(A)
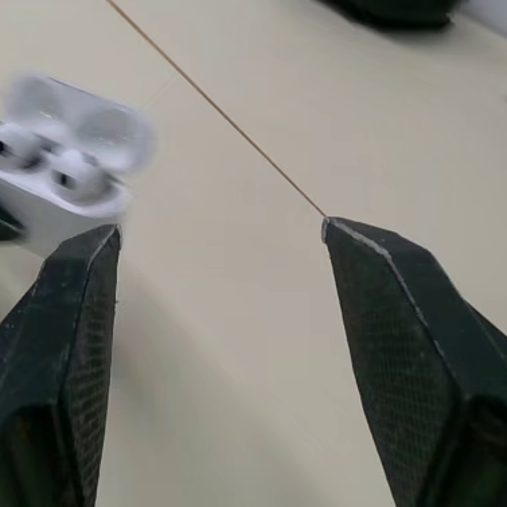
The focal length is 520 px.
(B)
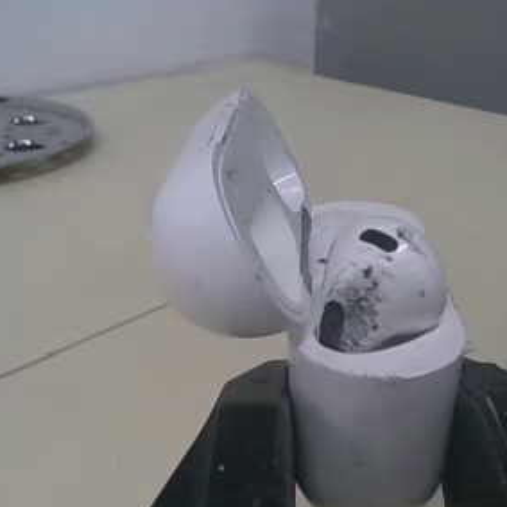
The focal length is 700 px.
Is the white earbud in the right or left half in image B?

right

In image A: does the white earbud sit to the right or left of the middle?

left

